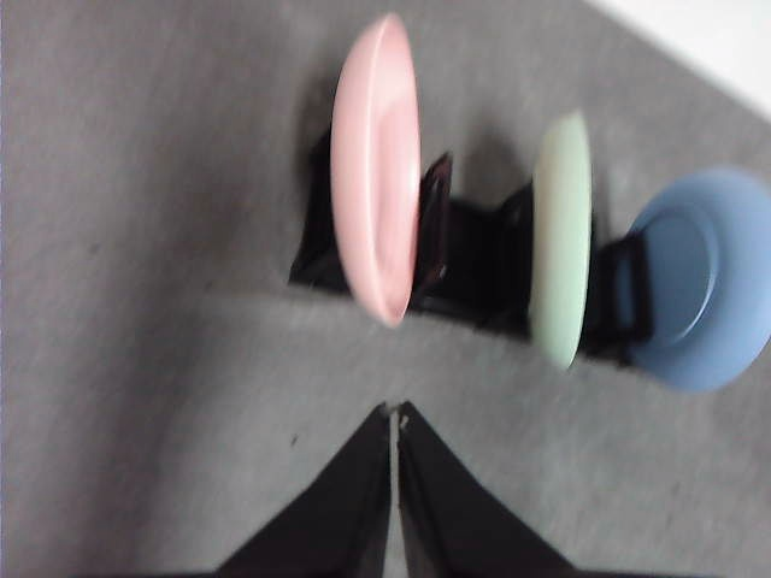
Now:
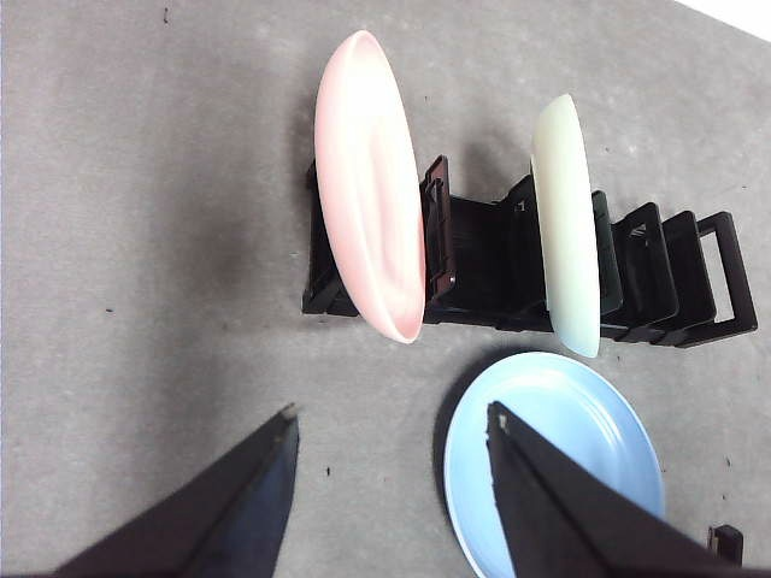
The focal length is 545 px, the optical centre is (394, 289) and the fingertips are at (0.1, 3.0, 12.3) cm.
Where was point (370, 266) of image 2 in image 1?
[371, 239]
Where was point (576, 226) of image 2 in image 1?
[571, 238]
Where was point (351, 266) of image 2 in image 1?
[352, 236]
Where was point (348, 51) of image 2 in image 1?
[378, 35]
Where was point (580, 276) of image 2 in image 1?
[568, 286]
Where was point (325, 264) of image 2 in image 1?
[321, 236]
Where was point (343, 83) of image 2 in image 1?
[369, 64]
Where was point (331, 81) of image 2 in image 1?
[357, 60]
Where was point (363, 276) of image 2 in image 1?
[363, 247]
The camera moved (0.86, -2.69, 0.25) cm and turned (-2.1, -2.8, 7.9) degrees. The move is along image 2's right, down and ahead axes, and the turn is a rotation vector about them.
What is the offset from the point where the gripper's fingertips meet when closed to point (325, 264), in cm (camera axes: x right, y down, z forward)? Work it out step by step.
In image 1: (321, 236)
Lens distortion: small
Corrected for the turn = (321, 236) rotated by (2.1, 2.8, -7.9) degrees = (340, 225)
Disparity in y = 225 - 264 = -39 px
Pixels from centre = 225 - 289 = -64 px
Depth = (focal length * move down - pixels from centre * move ahead) / disparity = (545 * (-2.69) - (-64) * 0.25) / (-39) = (-1466.05 - (-16)) / (-39) = -1450.05 / (-39) = 37.2 cm
Right of the camera = (x - centre x) * depth / focal length = (325 - 394) * 37.2 / 545 = -4.7 cm
Down from the camera = (y - centre y) * depth / focal length = (264 - 289) * 37.2 / 545 = -1.7 cm
Offset = (right, down, depth) - fingertips = (-4.7, -1.7, 37.2) - (0.1, 3.0, 12.3) = (-4.8, -4.7, 24.9) cm
Between the fingers? no
